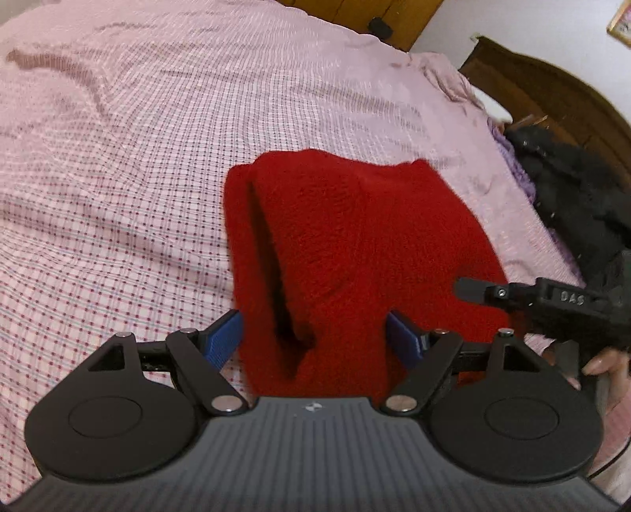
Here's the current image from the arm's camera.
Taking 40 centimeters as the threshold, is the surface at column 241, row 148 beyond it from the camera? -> No.
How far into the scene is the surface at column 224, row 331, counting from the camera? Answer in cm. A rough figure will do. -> It's roughly 12 centimeters from the lens.
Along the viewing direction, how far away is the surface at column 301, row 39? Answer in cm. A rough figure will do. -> Around 67 centimeters.
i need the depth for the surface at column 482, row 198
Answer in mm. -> About 520 millimeters.
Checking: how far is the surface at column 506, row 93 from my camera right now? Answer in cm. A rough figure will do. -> I'd say 122 centimeters.
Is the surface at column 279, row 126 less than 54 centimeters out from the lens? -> Yes.
